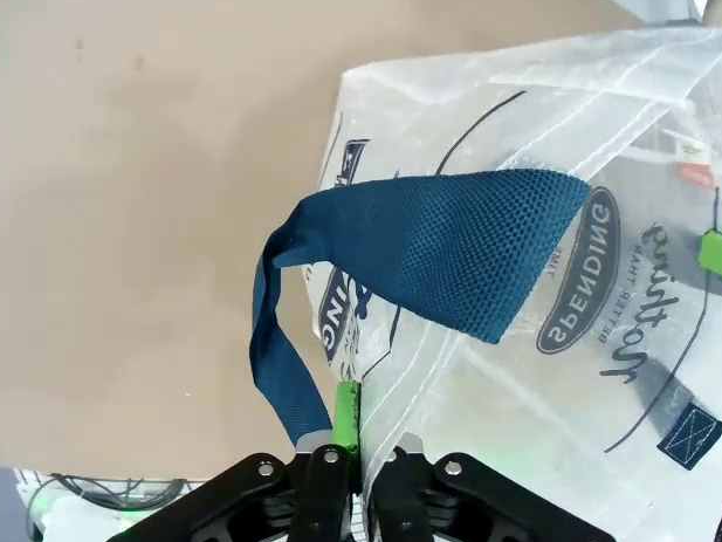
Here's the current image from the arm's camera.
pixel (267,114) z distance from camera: 33.1 centimetres.
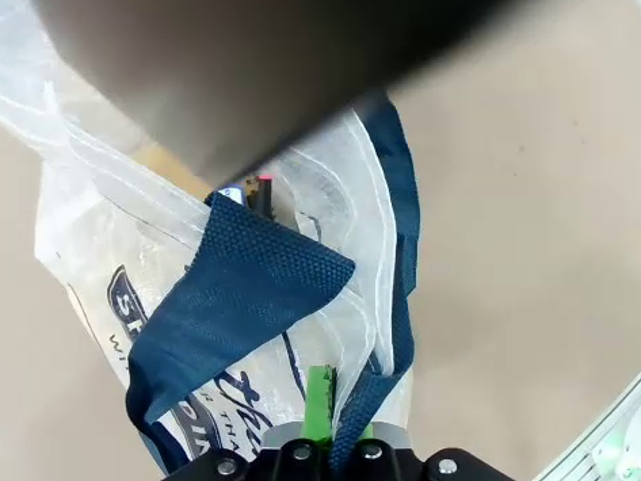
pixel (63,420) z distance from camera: 34.4 centimetres.
